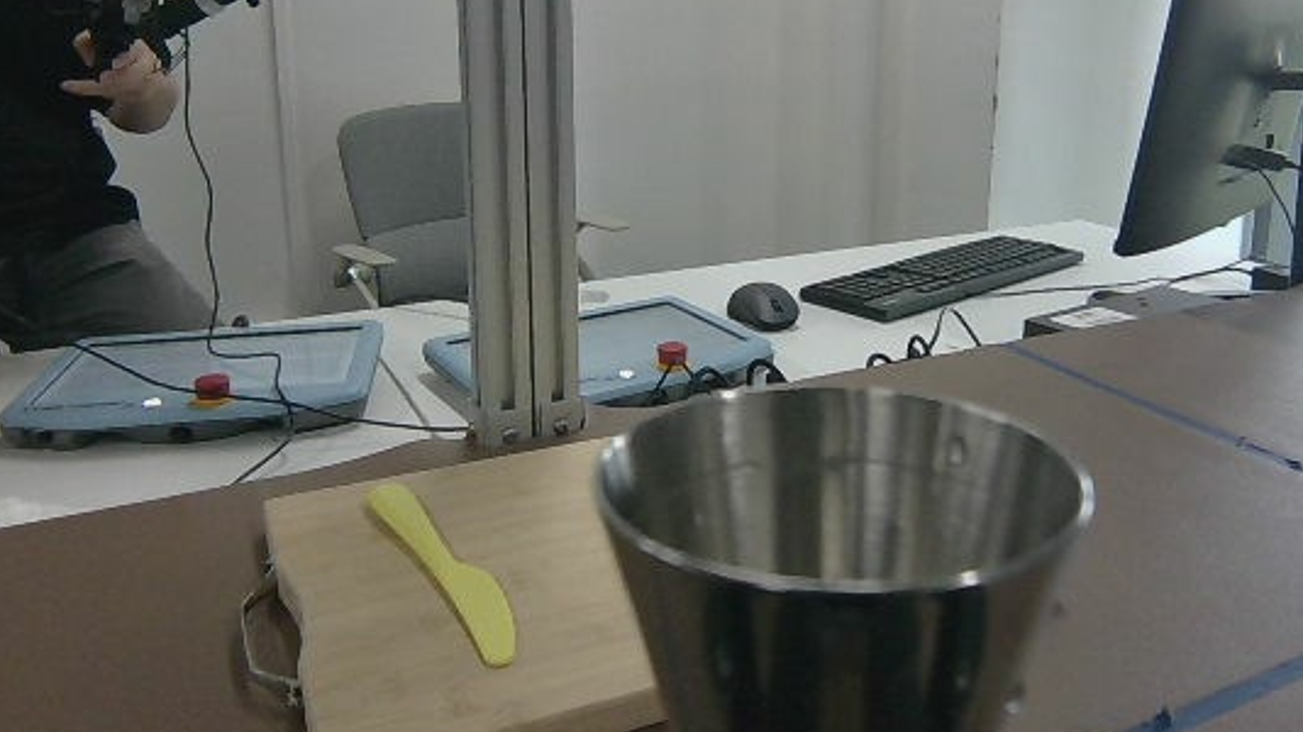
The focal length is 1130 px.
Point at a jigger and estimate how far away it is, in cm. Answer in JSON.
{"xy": [838, 552], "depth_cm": 17.0}
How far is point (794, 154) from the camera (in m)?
3.058
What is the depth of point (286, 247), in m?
2.477
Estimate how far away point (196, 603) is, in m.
0.524
